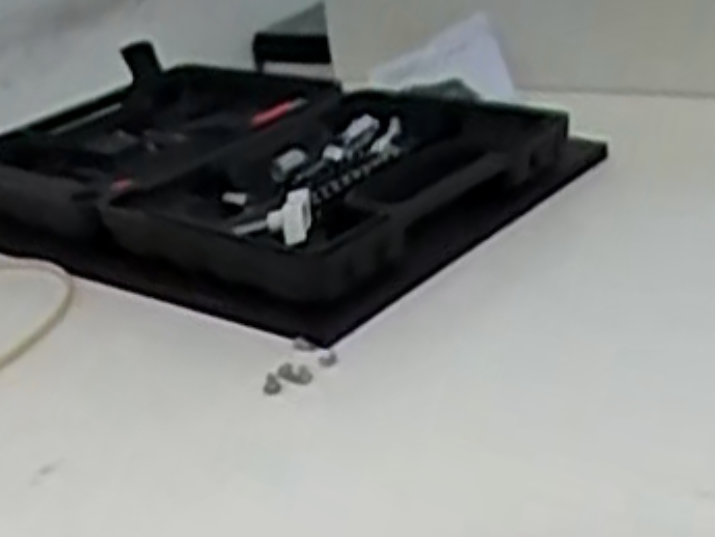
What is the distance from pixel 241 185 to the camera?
65.7cm

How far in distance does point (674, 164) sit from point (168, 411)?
523mm

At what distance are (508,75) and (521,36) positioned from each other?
3.0cm

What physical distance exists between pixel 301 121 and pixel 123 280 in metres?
0.168

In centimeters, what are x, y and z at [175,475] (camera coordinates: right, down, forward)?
(-7.3, 8.3, 47.9)

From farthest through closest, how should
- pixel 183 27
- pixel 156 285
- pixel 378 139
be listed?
pixel 183 27, pixel 378 139, pixel 156 285

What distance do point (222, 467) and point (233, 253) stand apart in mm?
114

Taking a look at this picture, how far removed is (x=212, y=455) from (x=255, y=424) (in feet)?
0.071

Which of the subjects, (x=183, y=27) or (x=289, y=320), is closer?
(x=289, y=320)

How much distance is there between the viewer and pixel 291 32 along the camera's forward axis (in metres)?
1.009

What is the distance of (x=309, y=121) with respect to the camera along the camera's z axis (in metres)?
0.728

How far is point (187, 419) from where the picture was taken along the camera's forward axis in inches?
19.23

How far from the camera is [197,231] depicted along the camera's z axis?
569 millimetres

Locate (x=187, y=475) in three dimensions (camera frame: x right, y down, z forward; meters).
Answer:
(-0.068, 0.083, 0.481)

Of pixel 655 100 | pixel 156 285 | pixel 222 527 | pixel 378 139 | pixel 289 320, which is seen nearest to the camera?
pixel 222 527

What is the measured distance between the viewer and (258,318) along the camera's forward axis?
0.550m

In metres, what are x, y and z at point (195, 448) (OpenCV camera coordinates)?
(-0.065, 0.073, 0.483)

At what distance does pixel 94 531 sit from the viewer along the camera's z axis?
47.0 centimetres

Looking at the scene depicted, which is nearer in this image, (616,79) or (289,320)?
(289,320)

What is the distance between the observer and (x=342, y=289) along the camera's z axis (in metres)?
0.535

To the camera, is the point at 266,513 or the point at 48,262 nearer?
the point at 266,513

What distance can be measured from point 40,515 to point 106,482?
28 mm

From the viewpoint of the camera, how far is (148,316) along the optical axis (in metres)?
0.586
